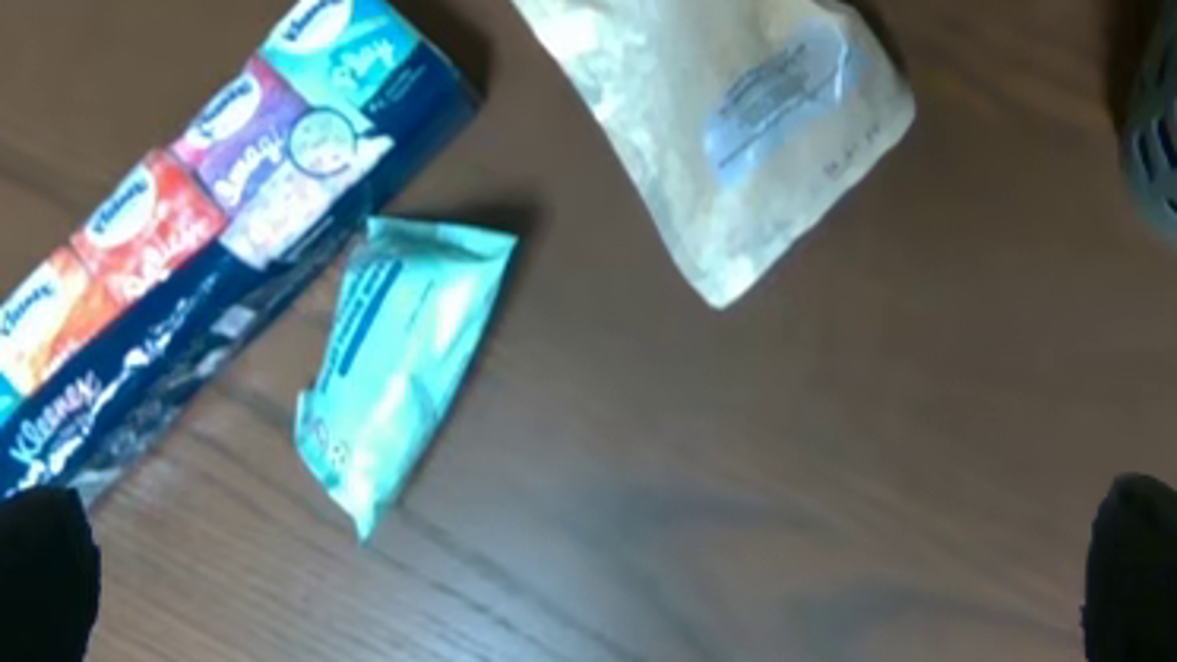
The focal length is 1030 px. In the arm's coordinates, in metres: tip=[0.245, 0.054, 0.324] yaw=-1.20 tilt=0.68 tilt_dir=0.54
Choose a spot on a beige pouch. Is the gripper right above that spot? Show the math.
Beige pouch: pixel (729, 68)
Where the gripper would land: (621, 438)
Offset right in the picture ≈ 0.045 m
Offset up in the picture ≈ 0.140 m
Picture right, in the arm's axes = (cos(yaw), sin(yaw)) = (cos(-1.20), sin(-1.20)) = (0.362, -0.932)
Picture up, in the arm's axes = (-sin(yaw), cos(yaw)) = (0.932, 0.362)
Move = offset right · picture right + offset up · picture up = 0.045 · (0.362, -0.932) + 0.140 · (0.932, 0.362) = (0.147, 0.009) m
Goal = tip + move = (0.245, 0.054) + (0.147, 0.009) = (0.392, 0.063) m
Length of the move = √(0.147² + 0.009²) = 0.147 m
Lined up (within 0.02 m)? 0.147 ≥ 0.02, so no
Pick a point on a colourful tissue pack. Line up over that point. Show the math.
Colourful tissue pack: pixel (242, 201)
Where the gripper would land: (621, 438)
Offset right in the picture ≈ -0.144 m
Offset up in the picture ≈ 0.090 m
Picture right, in the arm's axes = (cos(yaw), sin(yaw)) = (cos(-1.20), sin(-1.20)) = (0.362, -0.932)
Picture up, in the arm's axes = (-sin(yaw), cos(yaw)) = (0.932, 0.362)
Move = offset right · picture right + offset up · picture up = -0.144 · (0.362, -0.932) + 0.090 · (0.932, 0.362) = (0.032, 0.167) m
Goal = tip + move = (0.245, 0.054) + (0.032, 0.167) = (0.277, 0.221) m
Length of the move = √(0.032² + 0.167²) = 0.170 m
Lined up before moving (within 0.02 m)? 0.170 ≥ 0.02, so no
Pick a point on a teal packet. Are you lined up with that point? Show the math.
Teal packet: pixel (425, 273)
Where the gripper would land: (621, 438)
Offset right in the picture ≈ -0.072 m
Offset up in the picture ≈ 0.062 m
Picture right, in the arm's axes = (cos(yaw), sin(yaw)) = (cos(-1.20), sin(-1.20)) = (0.362, -0.932)
Picture up, in the arm's axes = (-sin(yaw), cos(yaw)) = (0.932, 0.362)
Move = offset right · picture right + offset up · picture up = -0.072 · (0.362, -0.932) + 0.062 · (0.932, 0.362) = (0.032, 0.090) m
Goal = tip + move = (0.245, 0.054) + (0.032, 0.090) = (0.277, 0.144) m
Length of the move = √(0.032² + 0.090²) = 0.096 m
Lined up (within 0.02 m)? 0.096 ≥ 0.02, so no
